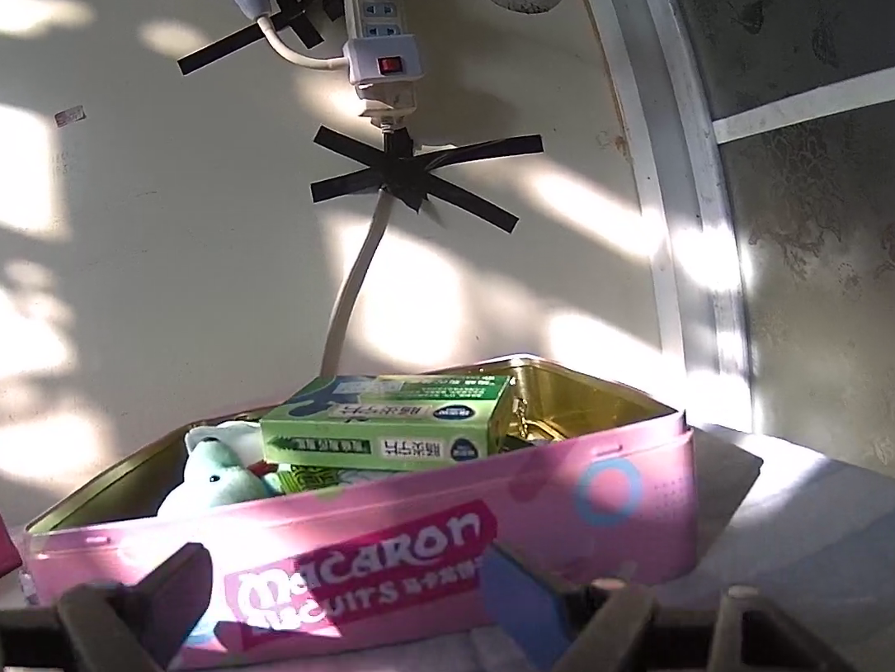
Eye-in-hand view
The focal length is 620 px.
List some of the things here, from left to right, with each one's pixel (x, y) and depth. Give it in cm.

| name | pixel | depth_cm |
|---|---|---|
| light blue plush toy | [214, 475] | 33.5 |
| green medicine box | [392, 423] | 30.0 |
| pink biscuit tin | [393, 559] | 22.7 |

